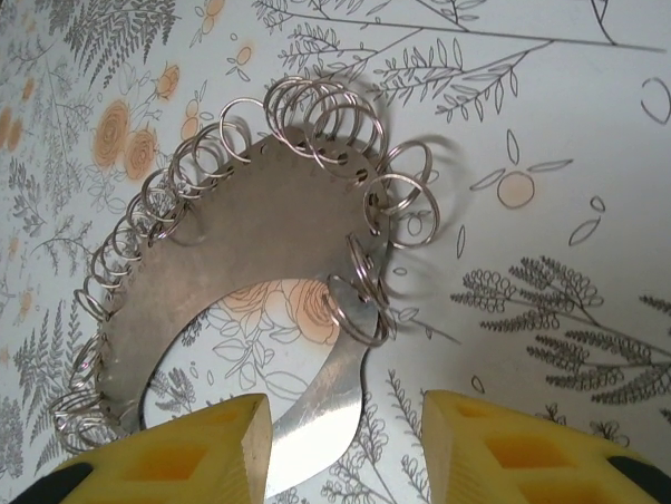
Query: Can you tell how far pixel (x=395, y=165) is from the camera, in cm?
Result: 13.0
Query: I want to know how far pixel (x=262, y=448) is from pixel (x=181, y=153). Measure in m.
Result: 0.146
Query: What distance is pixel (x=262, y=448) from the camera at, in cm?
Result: 8.7
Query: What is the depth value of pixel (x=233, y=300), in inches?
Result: 6.5
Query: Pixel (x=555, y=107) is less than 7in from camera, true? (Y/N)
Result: Y
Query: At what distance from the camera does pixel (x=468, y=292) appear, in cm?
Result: 11.1
